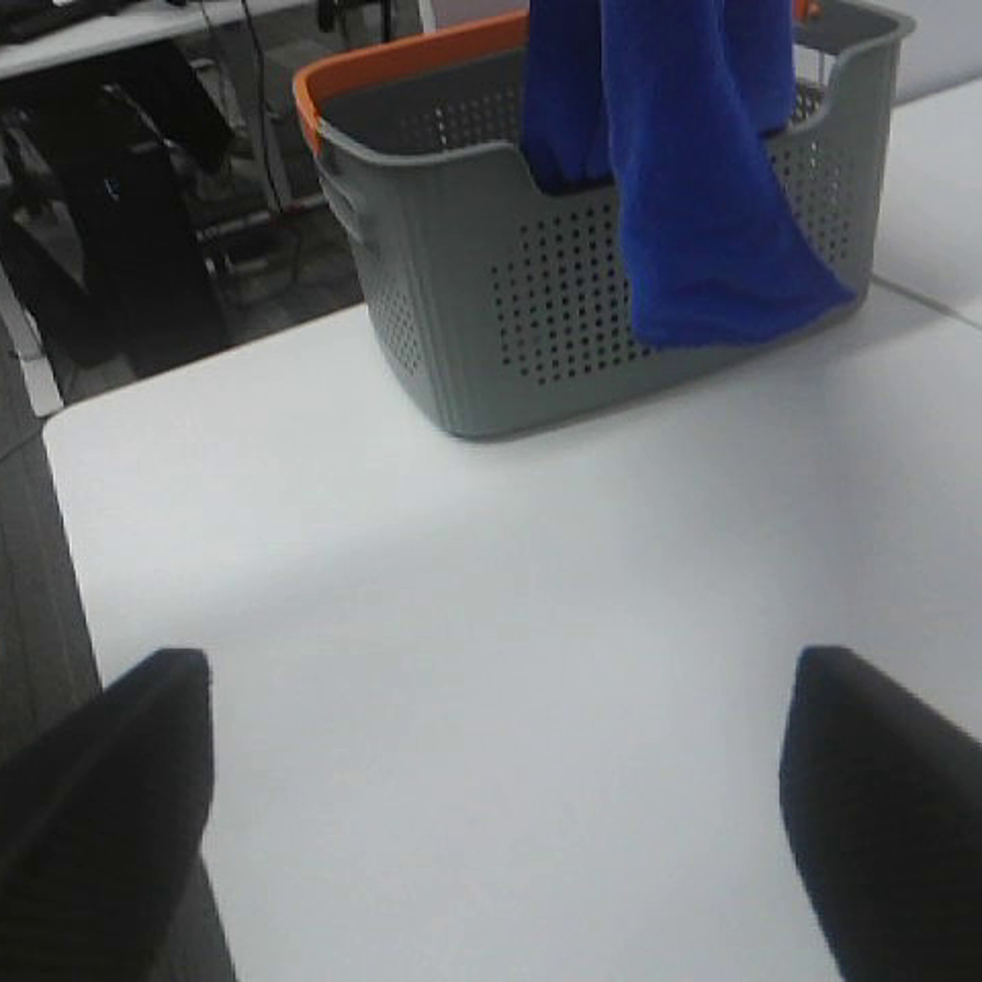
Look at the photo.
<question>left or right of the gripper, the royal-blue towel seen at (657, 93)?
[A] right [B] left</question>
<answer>[A] right</answer>
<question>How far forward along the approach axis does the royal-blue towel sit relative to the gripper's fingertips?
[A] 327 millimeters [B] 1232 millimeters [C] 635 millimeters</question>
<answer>[A] 327 millimeters</answer>
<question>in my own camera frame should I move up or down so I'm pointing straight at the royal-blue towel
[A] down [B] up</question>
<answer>[B] up</answer>
